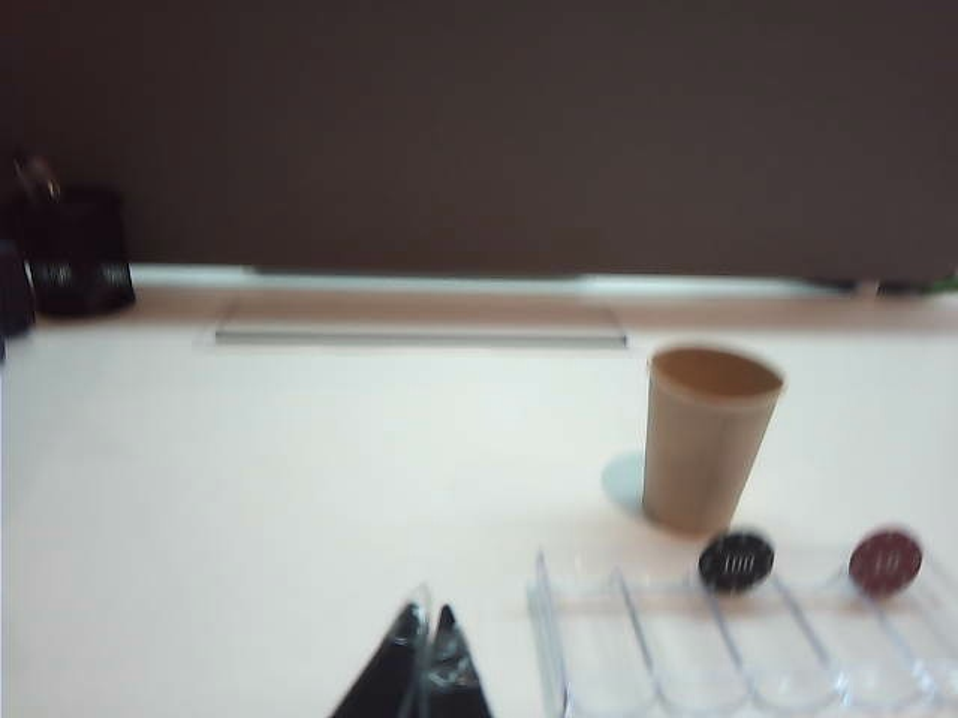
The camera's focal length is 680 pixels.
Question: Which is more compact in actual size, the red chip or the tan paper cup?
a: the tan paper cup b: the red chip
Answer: b: the red chip

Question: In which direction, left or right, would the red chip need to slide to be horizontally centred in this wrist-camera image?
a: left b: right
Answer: a: left

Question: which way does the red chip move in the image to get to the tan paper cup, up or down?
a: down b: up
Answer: b: up

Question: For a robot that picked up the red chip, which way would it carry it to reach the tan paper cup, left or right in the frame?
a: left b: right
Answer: a: left

